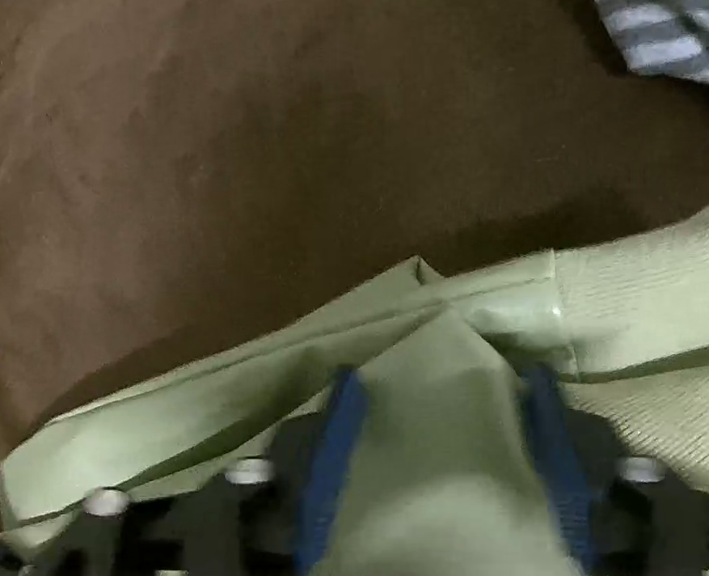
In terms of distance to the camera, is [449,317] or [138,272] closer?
[449,317]

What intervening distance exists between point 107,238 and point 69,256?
0.028 metres

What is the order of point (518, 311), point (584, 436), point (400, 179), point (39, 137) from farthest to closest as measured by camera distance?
1. point (39, 137)
2. point (400, 179)
3. point (518, 311)
4. point (584, 436)

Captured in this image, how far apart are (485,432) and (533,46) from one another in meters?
0.182

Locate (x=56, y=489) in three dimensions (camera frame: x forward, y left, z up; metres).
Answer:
(0.162, 0.123, -0.082)

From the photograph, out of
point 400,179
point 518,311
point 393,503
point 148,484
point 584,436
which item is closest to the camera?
point 584,436

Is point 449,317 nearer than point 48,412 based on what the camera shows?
Yes

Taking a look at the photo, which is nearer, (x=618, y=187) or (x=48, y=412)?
(x=618, y=187)

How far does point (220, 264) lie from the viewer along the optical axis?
0.209 metres

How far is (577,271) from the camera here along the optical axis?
0.124m

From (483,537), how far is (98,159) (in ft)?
0.859

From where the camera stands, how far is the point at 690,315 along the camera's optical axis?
0.387 feet

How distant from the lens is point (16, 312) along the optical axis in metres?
0.234

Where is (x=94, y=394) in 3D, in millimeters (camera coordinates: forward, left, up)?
(207, 123, -51)

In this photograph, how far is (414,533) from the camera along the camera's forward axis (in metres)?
0.105

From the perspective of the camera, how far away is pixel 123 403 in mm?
161

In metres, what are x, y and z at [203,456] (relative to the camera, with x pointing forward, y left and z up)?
(0.160, 0.054, -0.058)

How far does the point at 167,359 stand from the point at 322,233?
0.284 feet

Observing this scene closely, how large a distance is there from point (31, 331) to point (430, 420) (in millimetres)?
223

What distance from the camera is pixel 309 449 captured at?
0.296 feet

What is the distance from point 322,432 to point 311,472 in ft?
0.037

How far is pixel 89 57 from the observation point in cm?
28.5

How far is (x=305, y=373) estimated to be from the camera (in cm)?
14.5
